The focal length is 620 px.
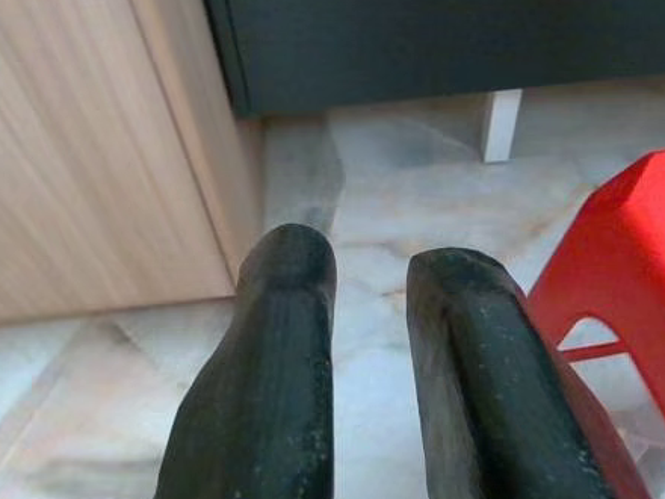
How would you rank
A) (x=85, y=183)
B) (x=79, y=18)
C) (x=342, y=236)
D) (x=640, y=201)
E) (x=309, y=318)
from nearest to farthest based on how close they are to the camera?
(x=309, y=318)
(x=640, y=201)
(x=79, y=18)
(x=85, y=183)
(x=342, y=236)

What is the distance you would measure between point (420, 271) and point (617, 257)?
0.275m

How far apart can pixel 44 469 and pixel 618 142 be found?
2.997 ft

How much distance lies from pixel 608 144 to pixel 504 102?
223 millimetres

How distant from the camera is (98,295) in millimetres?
714

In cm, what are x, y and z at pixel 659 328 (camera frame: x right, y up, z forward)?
(15.8, -3.8, 29.9)

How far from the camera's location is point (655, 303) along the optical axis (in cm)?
29.9

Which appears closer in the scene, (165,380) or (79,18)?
(79,18)

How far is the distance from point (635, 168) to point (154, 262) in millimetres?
490

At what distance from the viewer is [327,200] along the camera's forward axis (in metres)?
0.924

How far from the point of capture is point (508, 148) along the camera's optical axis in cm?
92.0

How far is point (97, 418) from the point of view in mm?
745

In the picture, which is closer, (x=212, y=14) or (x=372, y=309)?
(x=212, y=14)

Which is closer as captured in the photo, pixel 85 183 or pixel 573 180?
pixel 85 183

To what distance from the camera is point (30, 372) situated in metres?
0.788

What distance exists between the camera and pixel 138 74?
47.2 centimetres

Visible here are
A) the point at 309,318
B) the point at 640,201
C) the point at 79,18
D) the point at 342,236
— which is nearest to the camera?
the point at 309,318

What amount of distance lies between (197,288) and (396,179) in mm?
374

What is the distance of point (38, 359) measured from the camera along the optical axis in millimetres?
799

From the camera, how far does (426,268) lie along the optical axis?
0.088 meters

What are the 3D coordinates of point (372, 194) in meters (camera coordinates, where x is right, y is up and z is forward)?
(0.060, 0.083, 0.926)

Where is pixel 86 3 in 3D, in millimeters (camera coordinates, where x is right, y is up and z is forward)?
(-172, 172, 422)

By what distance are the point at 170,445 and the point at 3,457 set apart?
2.569 feet
